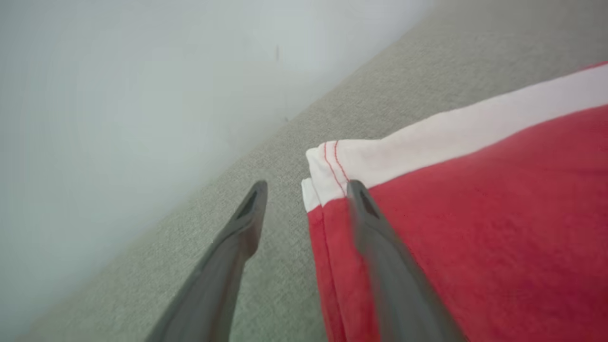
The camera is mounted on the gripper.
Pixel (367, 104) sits 6.7 inches from the camera.
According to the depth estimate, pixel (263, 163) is 6.5 inches from the camera.
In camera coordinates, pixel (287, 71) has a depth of 13.3 inches.
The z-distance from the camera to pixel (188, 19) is 9.5 inches.
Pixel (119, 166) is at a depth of 10.8 inches.
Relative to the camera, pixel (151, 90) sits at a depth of 10.1 inches.
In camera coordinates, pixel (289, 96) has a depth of 14.1 inches.
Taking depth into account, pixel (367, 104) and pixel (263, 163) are 3.5 inches apart.
